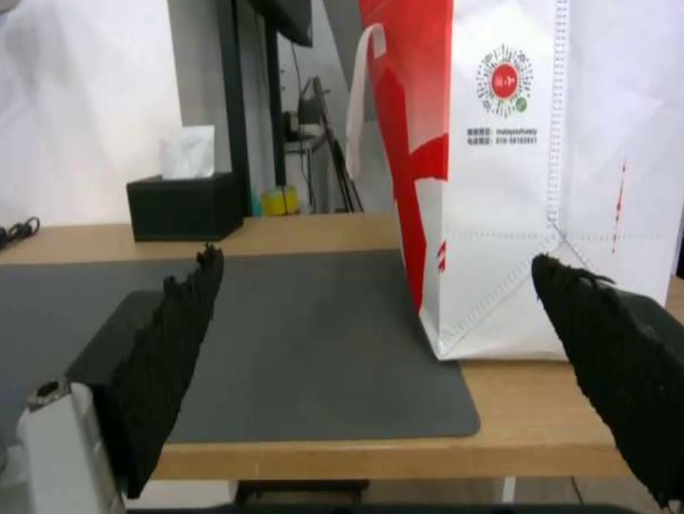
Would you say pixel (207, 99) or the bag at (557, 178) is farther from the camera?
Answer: pixel (207, 99)
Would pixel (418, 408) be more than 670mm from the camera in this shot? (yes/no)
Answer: no
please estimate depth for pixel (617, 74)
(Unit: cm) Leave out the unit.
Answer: 30.2
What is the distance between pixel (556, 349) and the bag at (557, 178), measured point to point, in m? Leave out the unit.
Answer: 0.123
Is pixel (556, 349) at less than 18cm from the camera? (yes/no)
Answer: no
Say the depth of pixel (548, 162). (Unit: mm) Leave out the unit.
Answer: 319
